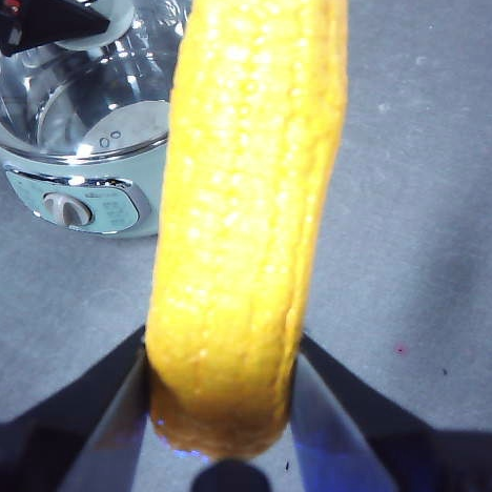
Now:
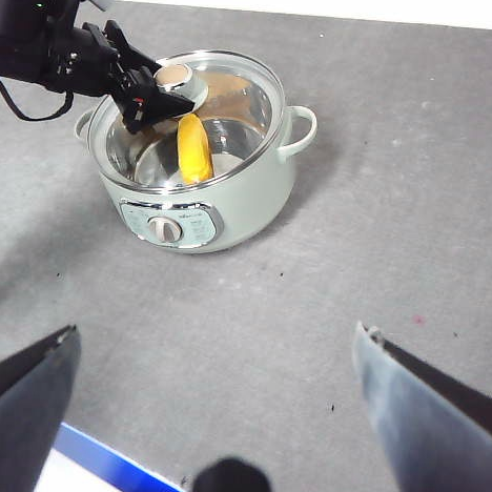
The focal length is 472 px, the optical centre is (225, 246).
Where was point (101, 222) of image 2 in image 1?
out of view
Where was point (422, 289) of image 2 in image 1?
[406, 308]
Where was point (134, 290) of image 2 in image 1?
[36, 288]
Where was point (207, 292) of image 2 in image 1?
[134, 297]
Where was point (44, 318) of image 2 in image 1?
out of view
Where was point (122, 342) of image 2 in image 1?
[16, 361]
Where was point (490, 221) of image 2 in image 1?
out of view
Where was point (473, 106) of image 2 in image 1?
[479, 67]
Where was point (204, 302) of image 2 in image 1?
[129, 310]
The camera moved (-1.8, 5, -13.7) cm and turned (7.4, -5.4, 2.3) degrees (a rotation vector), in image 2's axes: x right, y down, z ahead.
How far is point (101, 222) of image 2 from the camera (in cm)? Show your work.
In image 1: out of view, so can't triangulate
Estimated depth ≈ 67.0 cm
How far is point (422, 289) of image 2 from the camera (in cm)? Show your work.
In image 1: (406, 308)
Lens distortion: small
Corrected for the turn = (406, 308) rotated by (-7.4, 5.4, -2.3) degrees = (468, 367)
Shift in y = 367 - 289 = 78 px
Pixels from centre = 367 - 246 = 121 px
Depth = (focal length · move down - pixels from centre · move ahead) / shift = (472 · 5 - 121 · (-13.7)) / 78 = (2360 - (-1657.7)) / 78 = 4017.7 / 78 = 51.5 cm
